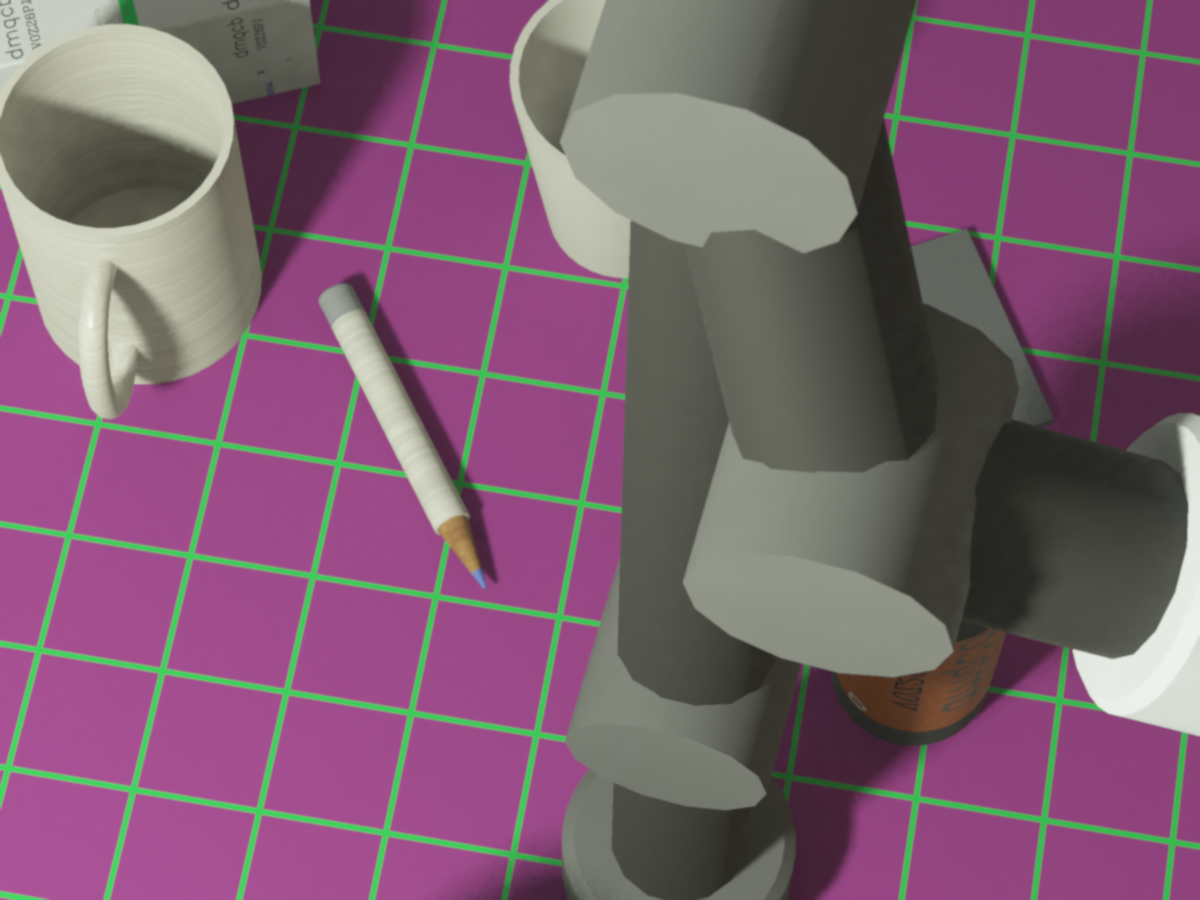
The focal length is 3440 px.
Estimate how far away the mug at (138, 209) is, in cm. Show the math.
Real span: about 8.1 cm
Edges: (20, 247), (243, 177)
Apparent span = sqrt((243 - 20)^2 + (247 - 177)^2) = 234 px
Depth = focal length * real span / apparent span = 3440 * 8.1 / 234 = 119.1 cm
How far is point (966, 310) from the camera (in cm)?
125.6
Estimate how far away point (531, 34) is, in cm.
119.8
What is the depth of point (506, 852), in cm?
117.5
